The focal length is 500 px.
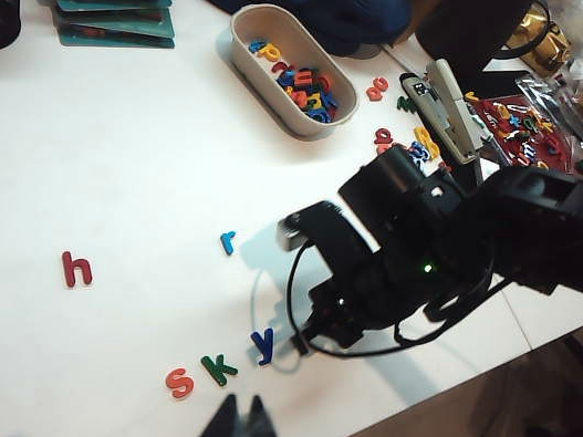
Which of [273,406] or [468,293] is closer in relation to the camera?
[468,293]

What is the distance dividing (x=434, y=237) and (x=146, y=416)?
275mm

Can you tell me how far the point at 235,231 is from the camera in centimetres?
53.5

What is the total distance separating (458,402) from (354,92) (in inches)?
42.45

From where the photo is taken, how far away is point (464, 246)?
0.32 m

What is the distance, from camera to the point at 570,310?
711mm

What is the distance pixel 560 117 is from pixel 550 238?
770 mm

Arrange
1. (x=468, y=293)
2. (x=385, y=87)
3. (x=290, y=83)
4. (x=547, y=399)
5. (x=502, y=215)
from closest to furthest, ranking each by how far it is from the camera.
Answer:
(x=502, y=215) → (x=468, y=293) → (x=290, y=83) → (x=385, y=87) → (x=547, y=399)

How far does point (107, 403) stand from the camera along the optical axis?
41.1cm

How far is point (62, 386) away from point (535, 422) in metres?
1.48

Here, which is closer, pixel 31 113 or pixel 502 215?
pixel 502 215

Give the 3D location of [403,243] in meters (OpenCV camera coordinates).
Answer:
(0.079, 0.018, 0.357)

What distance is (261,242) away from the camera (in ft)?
1.78

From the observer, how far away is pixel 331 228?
440 mm

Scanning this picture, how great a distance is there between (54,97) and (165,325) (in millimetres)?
260

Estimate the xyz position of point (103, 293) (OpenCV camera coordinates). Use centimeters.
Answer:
(-16.7, 6.7, 44.8)

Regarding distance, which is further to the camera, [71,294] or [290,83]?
[290,83]

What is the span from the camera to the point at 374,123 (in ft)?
2.35

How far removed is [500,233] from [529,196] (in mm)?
27

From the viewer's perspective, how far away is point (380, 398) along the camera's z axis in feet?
1.71

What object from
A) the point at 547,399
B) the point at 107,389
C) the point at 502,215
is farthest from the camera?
the point at 547,399

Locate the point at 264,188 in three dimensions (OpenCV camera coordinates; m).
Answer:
(-0.031, -0.035, 0.578)

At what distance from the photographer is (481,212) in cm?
30.9
